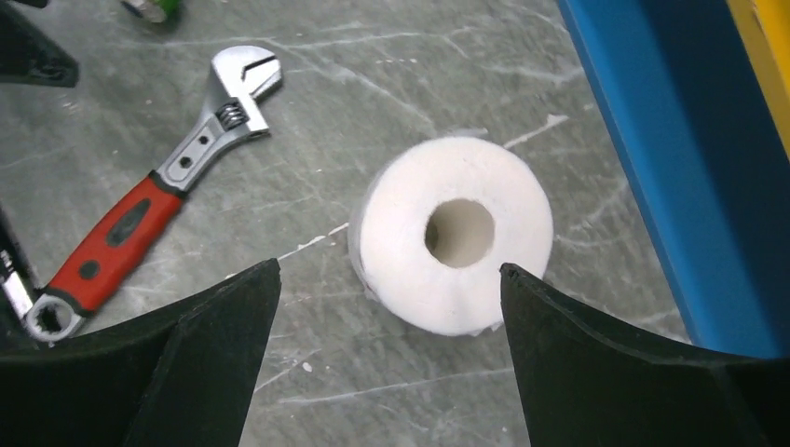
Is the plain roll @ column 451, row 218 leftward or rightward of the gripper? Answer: right
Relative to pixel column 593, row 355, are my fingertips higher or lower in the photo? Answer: higher
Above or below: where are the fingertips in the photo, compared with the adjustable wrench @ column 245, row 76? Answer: below
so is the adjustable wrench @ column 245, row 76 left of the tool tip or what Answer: yes
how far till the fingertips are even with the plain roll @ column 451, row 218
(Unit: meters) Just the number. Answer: 0.07
